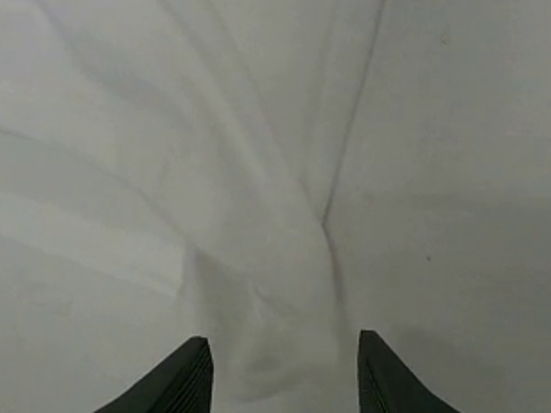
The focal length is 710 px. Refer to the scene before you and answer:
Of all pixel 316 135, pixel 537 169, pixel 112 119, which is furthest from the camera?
pixel 112 119

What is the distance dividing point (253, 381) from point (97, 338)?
5.8cm

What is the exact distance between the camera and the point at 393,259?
175mm

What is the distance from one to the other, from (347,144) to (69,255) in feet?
0.335

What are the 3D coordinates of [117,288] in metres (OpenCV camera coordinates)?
(-0.049, 0.025, 0.219)

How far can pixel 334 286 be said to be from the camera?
0.602 ft

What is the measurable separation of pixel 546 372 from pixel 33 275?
0.535 feet

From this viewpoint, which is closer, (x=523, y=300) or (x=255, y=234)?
(x=523, y=300)

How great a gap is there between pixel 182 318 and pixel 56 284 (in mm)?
50

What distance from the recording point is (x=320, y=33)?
0.176 m

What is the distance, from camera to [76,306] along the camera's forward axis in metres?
0.229

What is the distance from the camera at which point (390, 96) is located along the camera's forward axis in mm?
170

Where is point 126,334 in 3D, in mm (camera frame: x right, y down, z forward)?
(-46, 40, 220)

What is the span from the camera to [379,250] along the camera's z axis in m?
0.176

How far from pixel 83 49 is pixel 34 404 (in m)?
0.123

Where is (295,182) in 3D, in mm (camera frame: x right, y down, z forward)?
(5, -6, 185)

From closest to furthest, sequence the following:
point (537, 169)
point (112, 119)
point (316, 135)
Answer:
point (537, 169)
point (316, 135)
point (112, 119)

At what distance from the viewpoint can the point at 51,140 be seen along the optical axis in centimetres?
22.3

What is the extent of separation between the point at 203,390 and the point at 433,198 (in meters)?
0.073

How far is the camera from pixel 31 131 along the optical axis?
0.226 meters

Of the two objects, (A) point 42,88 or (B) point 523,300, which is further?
(A) point 42,88

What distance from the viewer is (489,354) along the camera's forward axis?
16.6 cm

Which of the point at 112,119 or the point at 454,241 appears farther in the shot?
the point at 112,119
